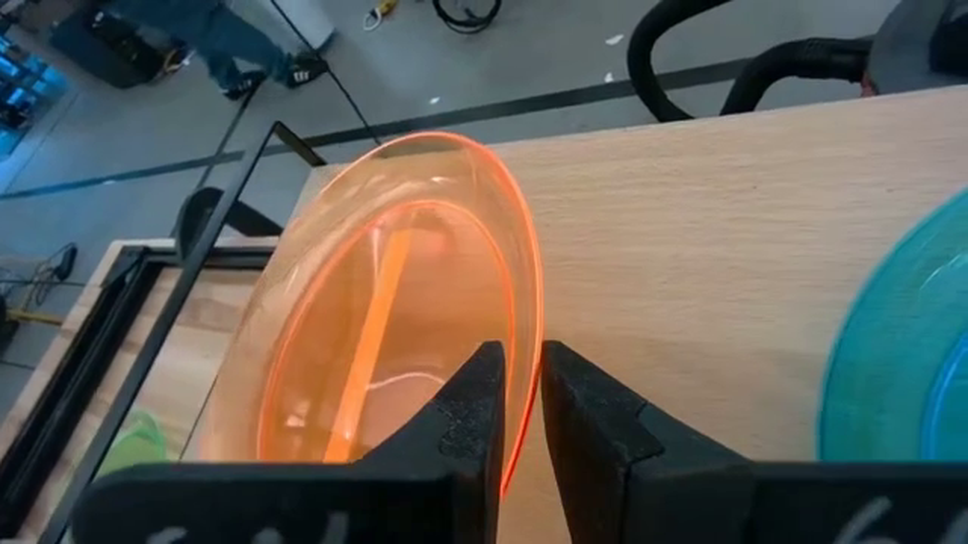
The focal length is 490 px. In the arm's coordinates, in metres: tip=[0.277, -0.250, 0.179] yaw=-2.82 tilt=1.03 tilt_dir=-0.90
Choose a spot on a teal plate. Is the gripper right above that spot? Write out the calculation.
Teal plate: pixel (908, 355)
Going straight down, the gripper lands at: (581, 403)
Gap right in the picture ≈ 0.072 m
Gap up in the picture ≈ -0.001 m
Picture right, in the arm's axes = (cos(yaw), sin(yaw)) = (cos(-2.82), sin(-2.82)) = (-0.949, -0.316)
Picture up, in the arm's axes = (-sin(yaw), cos(yaw)) = (0.316, -0.949)
Move = gap right · picture right + gap up · picture up = 0.072 · (-0.949, -0.316) + (-0.001) · (0.316, -0.949) = (-0.069, -0.022) m
New position = tip + move = (0.277, -0.250) + (-0.069, -0.022) = (0.208, -0.272) m
Distance to move = √((-0.069)² + (-0.022)²) = 0.072 m
Lined up (within 0.02 m)? 0.072 ≥ 0.02, so no
